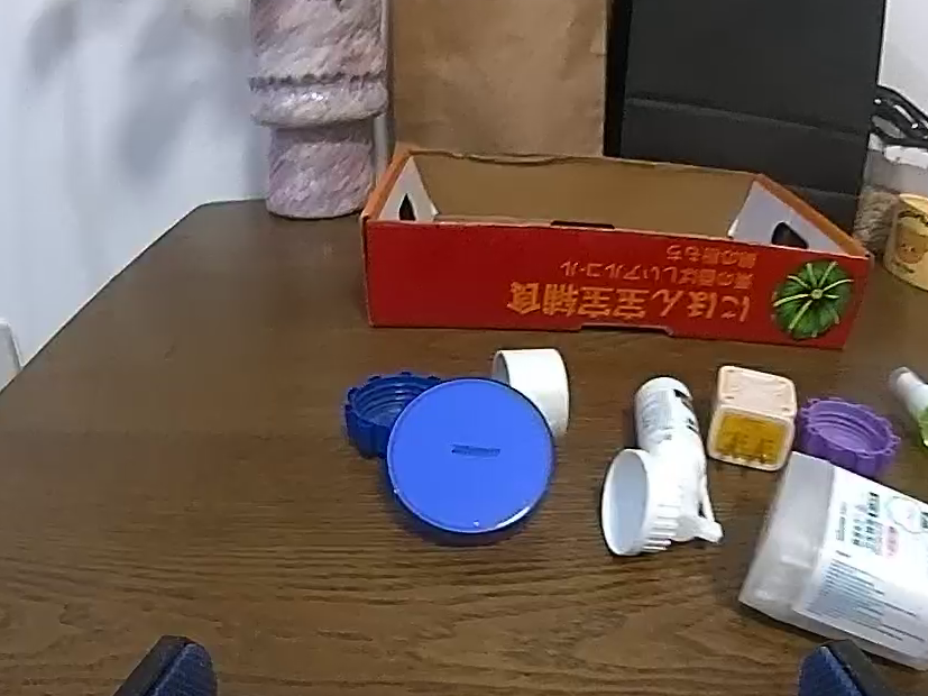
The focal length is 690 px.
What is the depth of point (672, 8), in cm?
50.7
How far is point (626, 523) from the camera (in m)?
0.256
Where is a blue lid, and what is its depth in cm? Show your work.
Pixel: (468, 459)
Opposite edges: (386, 459), (553, 459)
Apparent size = 553 − 386 = 167 px
Actual size ≈ 6.4 cm
Distance = focal length × actual size / apparent size = 690 × 6.4 / 167 = 26.4 cm
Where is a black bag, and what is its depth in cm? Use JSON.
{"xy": [743, 28], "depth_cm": 51.4}
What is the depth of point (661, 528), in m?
0.249
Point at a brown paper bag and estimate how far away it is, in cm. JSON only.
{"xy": [494, 34], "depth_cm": 55.8}
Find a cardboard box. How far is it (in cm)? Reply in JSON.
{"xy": [468, 241], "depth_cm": 38.6}
